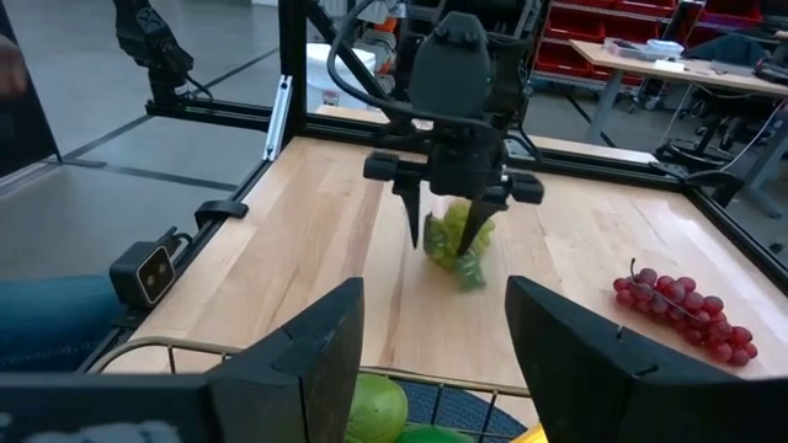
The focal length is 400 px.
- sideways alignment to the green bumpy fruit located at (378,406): 0.7 in to the left
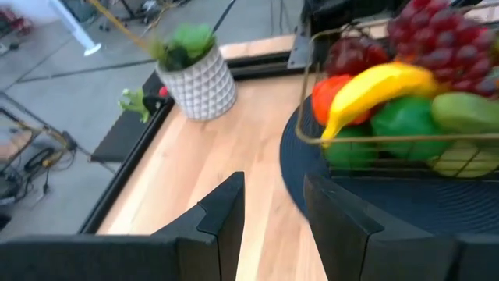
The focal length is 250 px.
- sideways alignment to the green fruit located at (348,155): 4.1 in to the right
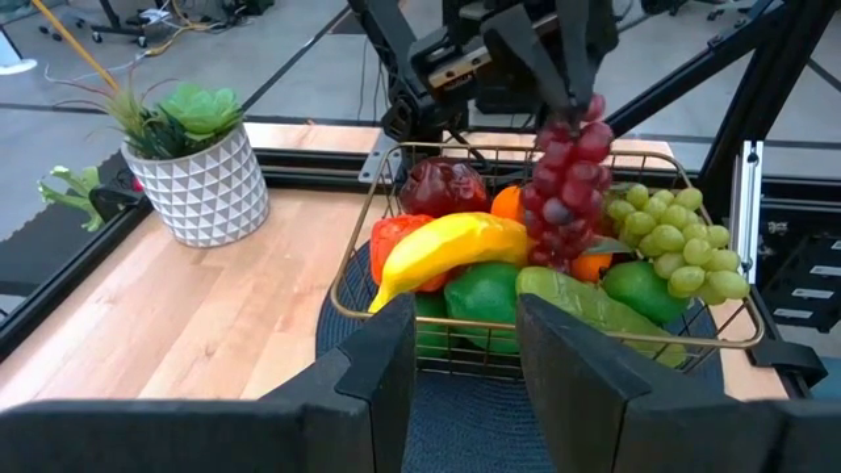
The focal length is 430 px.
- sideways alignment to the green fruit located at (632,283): 5.8 in to the right
